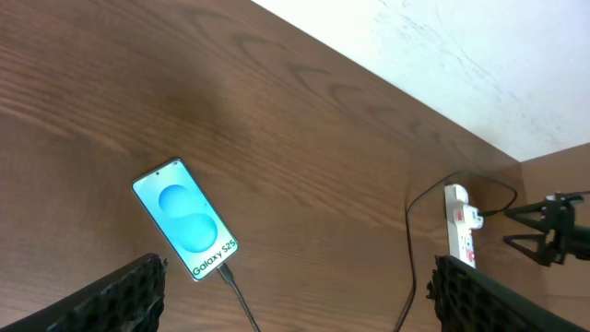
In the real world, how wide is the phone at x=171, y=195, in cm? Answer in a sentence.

The real-world width of the phone at x=171, y=195 is close to 6.7 cm.

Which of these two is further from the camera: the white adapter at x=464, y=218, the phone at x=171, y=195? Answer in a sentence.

Between the phone at x=171, y=195 and the white adapter at x=464, y=218, the one that lies farther from the camera is the white adapter.

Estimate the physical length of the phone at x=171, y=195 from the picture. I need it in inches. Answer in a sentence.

Along its longest axis, the phone at x=171, y=195 measures 5.7 in.

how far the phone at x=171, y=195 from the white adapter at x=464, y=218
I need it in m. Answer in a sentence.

The direct distance between the phone at x=171, y=195 and the white adapter at x=464, y=218 works out to 0.584 m.

